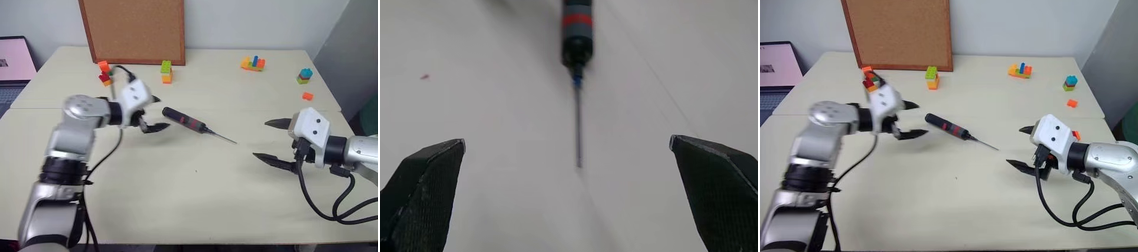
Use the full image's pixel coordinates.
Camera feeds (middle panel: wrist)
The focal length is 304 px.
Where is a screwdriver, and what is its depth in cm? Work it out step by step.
Location: (576, 8)
Endpoints: (561, 58), (591, 58)
Size in the image = 591 - 561 = 30 px
Actual size ≈ 2.8 cm
Distance from the camera = focal length * actual size / size in the image = 304 * 2.8 / 30 = 28.4 cm
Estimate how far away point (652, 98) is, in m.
0.307
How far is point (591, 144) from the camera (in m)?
0.261
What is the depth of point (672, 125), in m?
0.297
